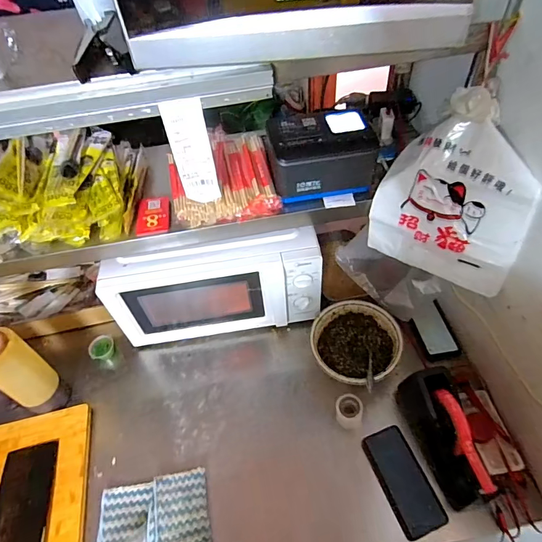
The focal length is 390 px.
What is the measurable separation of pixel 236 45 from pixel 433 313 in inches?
27.93

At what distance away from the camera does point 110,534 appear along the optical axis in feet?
2.233

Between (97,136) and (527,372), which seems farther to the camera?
(97,136)

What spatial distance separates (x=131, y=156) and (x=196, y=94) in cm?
34.6

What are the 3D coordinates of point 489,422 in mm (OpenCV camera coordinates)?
(414, 284, 748)

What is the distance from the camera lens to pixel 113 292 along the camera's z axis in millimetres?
757

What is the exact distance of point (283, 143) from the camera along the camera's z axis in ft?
2.184

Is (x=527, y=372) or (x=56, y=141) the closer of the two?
(x=527, y=372)

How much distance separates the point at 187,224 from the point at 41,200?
0.803 feet

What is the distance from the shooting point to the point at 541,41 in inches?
19.48

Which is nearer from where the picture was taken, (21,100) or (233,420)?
(21,100)

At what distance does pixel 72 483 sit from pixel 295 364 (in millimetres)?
477

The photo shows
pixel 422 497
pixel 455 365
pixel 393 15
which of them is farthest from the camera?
pixel 455 365

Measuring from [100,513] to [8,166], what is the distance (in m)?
0.629

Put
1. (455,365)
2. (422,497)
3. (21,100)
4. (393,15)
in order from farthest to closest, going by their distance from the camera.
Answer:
(455,365)
(422,497)
(21,100)
(393,15)

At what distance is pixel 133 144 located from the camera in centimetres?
83.7

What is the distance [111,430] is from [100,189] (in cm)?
48.1

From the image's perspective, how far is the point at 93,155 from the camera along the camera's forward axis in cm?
74.1

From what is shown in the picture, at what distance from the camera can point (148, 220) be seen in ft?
2.349

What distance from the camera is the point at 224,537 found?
0.762m

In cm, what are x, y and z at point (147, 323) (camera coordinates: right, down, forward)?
(-26.9, 11.1, 85.4)

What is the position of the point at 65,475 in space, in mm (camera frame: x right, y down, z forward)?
(-379, 375, 739)

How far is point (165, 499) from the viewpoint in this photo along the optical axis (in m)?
0.697
